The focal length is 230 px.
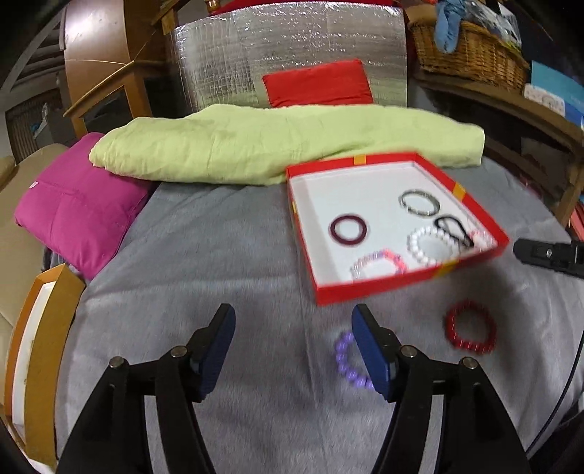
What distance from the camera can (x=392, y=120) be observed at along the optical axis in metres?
0.400

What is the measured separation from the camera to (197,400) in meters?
0.060

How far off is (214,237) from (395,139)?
384 millimetres

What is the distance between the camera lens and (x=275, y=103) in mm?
750

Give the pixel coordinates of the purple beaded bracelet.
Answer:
[345, 366]

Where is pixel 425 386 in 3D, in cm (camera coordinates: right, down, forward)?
(4.4, 4.5, 5.3)

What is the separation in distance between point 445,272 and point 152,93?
1.040m

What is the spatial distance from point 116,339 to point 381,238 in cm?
34.8

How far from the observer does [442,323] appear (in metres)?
0.167

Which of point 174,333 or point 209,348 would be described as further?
point 174,333

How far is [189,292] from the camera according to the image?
0.238 metres

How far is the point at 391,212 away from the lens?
0.933 ft

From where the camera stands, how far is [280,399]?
0.484 ft

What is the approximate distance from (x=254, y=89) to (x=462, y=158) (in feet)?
2.669

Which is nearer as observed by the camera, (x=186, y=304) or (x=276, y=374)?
(x=276, y=374)

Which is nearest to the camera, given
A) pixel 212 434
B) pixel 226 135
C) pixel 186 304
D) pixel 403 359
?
pixel 403 359

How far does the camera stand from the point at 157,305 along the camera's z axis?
22.7 centimetres

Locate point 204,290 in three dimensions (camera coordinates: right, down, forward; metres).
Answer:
(-0.099, 0.046, 0.238)
